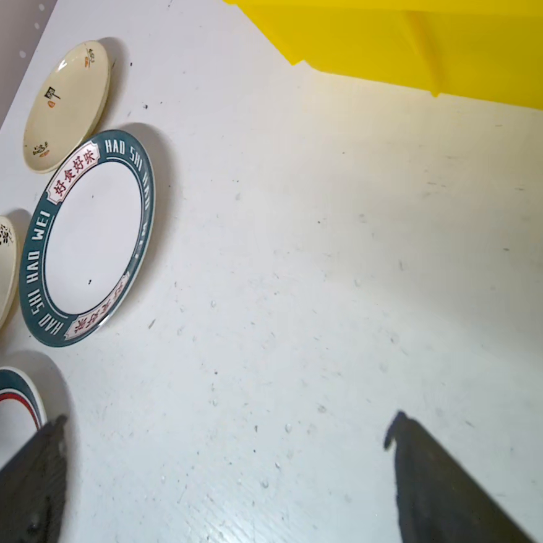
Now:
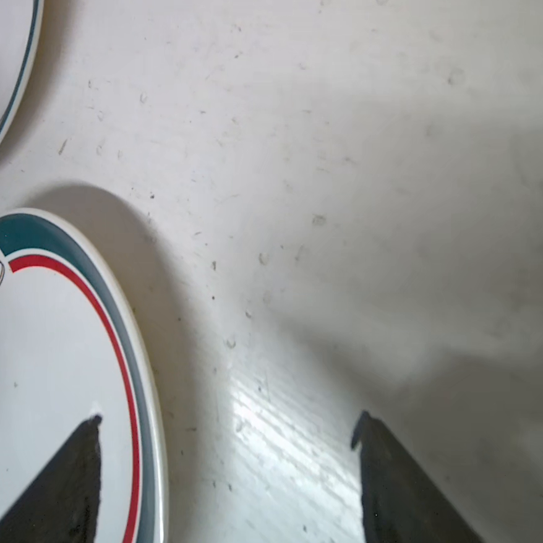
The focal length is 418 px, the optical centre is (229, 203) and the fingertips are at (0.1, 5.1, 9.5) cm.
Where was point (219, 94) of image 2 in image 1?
[263, 314]
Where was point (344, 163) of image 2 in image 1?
[337, 376]
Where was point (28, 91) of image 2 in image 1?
[135, 282]
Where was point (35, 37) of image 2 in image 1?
[146, 247]
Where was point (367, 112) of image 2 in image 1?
[349, 347]
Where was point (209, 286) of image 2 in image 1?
[252, 443]
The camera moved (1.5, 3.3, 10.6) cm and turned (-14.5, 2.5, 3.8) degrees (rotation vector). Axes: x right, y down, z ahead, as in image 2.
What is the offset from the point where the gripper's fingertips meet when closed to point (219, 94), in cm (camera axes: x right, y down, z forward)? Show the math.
Same point in image 1: (263, 314)
Lens distortion: small, but non-square pixels can throw off triangulation
Estimated depth ≈ 15.0 cm
Right of the camera ≈ -0.4 cm
Down from the camera ≈ -3.7 cm
From the fingertips = (right, down, depth) - fingertips = (-0.4, -3.7, 15.0) - (0.1, 5.1, 9.5) = (-0.5, -8.8, 5.5) cm
Between the fingers? no
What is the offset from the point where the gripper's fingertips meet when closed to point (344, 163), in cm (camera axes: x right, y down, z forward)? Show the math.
Same point in image 1: (337, 376)
Lens distortion: small, but non-square pixels can throw off triangulation
Estimated depth ≈ 12.1 cm
Right of the camera = (x - centre x) * depth / focal length = (344 - 229) * 12.1 / 418 = 3.3 cm
Down from the camera = (y - centre y) * depth / focal length = (163 - 203) * 12.1 / 418 = -1.2 cm
From the fingertips = (right, down, depth) - fingertips = (3.3, -1.2, 12.1) - (0.1, 5.1, 9.5) = (3.2, -6.3, 2.6) cm
Between the fingers? no
